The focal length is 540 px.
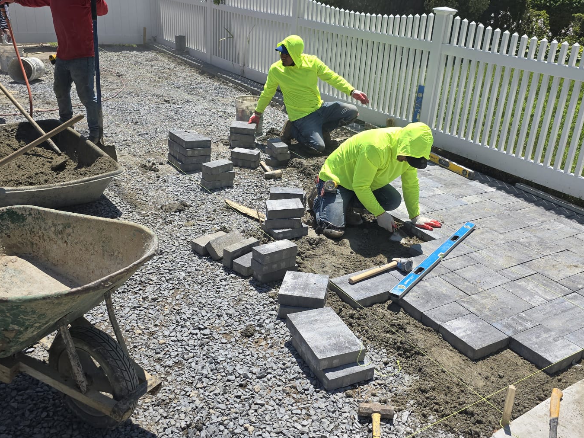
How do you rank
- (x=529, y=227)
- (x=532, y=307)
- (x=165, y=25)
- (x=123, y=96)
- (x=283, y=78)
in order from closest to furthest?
(x=532, y=307)
(x=529, y=227)
(x=283, y=78)
(x=123, y=96)
(x=165, y=25)

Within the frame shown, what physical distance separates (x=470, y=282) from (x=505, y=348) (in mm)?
767

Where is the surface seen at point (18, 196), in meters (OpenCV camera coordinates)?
(-2.25, -0.19, 4.48)

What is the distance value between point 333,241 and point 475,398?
2119mm

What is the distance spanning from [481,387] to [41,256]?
2.96 meters

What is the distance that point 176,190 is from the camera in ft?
19.7

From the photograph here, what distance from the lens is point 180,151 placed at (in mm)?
6536

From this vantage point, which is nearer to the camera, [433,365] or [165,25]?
[433,365]

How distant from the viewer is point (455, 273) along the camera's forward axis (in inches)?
185

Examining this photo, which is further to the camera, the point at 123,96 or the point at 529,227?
the point at 123,96

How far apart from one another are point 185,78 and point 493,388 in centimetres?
914

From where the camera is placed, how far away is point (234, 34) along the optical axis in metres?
11.2

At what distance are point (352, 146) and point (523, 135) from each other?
259 centimetres

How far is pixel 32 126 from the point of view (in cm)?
602

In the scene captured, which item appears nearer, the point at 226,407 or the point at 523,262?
the point at 226,407

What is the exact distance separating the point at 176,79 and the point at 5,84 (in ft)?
10.0

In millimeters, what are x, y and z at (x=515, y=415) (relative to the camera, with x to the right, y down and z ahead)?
(1367, 1197, 3305)

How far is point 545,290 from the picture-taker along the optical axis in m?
4.52

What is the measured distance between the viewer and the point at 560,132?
7352 millimetres

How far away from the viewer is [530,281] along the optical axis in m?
4.64

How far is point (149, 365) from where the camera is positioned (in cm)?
346

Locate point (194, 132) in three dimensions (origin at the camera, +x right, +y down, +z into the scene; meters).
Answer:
(-1.26, -1.12, 7.02)

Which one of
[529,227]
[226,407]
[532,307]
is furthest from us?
[529,227]
